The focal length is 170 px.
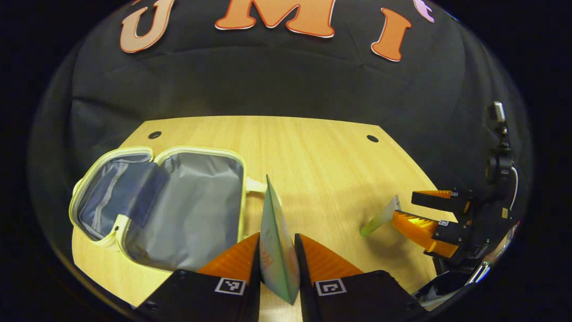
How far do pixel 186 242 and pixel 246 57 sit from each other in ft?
1.938

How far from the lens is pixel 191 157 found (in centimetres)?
37.6

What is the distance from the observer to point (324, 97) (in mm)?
615

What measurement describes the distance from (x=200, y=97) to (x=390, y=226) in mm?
765

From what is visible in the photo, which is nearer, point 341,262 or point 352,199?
point 341,262

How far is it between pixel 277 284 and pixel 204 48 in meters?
0.628

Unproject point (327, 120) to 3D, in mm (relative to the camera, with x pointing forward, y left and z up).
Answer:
(733, -192, 207)

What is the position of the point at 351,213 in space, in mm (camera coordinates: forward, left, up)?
(361, -155, -141)

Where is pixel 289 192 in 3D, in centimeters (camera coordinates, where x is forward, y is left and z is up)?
(39.8, -0.9, -8.6)

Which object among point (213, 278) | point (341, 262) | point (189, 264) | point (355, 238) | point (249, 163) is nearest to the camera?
point (213, 278)

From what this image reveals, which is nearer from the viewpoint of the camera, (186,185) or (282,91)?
(186,185)

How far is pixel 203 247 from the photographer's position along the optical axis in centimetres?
24.8

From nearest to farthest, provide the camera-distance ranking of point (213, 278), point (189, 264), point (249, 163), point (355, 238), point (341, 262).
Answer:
point (213, 278) < point (341, 262) < point (189, 264) < point (355, 238) < point (249, 163)

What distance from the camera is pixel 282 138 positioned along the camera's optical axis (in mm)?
578

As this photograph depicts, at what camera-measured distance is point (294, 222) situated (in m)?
0.332

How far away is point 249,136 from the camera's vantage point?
0.568m

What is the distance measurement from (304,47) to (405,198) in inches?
24.98

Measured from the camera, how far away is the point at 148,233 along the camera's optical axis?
0.219 metres

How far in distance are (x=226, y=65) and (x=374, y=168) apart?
0.624 metres

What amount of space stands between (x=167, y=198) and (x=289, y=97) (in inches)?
22.03

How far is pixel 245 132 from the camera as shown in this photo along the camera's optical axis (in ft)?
1.932

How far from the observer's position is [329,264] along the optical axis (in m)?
0.081
